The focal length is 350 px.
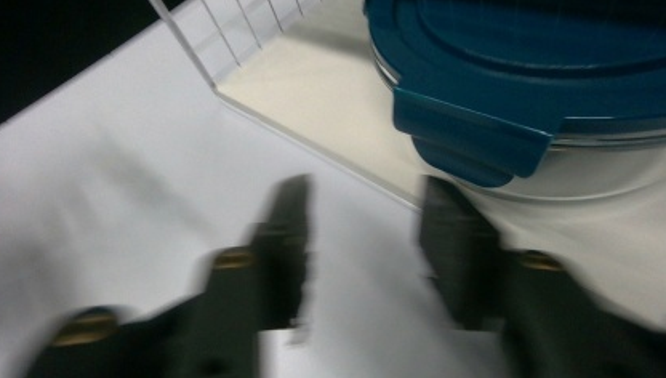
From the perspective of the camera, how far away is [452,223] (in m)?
0.082

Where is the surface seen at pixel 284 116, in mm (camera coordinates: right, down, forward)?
(-33, -49, 234)

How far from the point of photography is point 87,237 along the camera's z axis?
0.232m

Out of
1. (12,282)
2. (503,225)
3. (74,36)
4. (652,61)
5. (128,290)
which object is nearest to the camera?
(652,61)

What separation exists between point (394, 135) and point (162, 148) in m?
0.182

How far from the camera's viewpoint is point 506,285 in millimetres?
68

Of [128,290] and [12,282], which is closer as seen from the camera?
[128,290]

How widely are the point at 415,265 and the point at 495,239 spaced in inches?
3.79

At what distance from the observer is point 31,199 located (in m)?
0.273

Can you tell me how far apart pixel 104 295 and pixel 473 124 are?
0.215 m

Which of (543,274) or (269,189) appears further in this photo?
(269,189)

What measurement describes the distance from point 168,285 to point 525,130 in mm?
189

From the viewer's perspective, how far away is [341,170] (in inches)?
8.28

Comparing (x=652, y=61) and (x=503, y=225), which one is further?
(x=503, y=225)

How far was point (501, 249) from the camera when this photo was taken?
0.073 metres

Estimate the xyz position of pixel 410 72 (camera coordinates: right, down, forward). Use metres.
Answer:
(0.029, -0.043, 0.128)

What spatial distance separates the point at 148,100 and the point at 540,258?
339 mm

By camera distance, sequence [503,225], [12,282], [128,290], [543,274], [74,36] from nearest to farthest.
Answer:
[543,274] → [503,225] → [128,290] → [12,282] → [74,36]

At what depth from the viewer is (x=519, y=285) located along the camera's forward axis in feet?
0.210

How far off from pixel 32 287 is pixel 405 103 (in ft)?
0.833

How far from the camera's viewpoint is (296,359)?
0.506ft

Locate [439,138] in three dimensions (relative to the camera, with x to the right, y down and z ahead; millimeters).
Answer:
(38, -18, 124)

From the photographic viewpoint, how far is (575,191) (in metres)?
0.151
